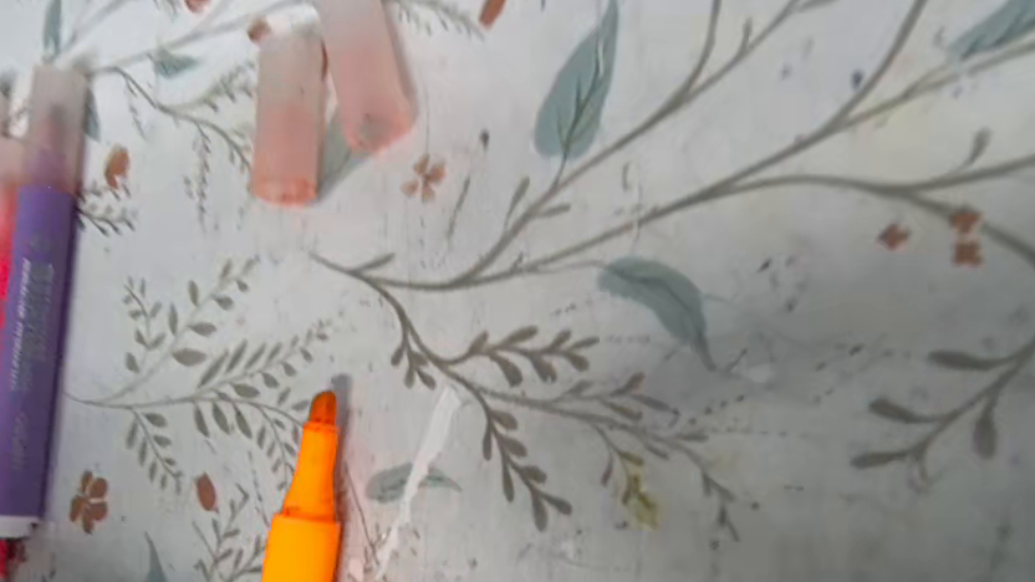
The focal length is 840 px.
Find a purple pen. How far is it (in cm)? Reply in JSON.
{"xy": [13, 498], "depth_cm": 24.0}
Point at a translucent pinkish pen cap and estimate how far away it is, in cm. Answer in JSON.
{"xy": [286, 156], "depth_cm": 20.0}
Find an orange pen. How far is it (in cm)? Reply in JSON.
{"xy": [304, 539], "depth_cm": 18.3}
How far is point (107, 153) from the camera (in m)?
0.26
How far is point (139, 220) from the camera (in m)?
0.24
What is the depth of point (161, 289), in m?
0.23
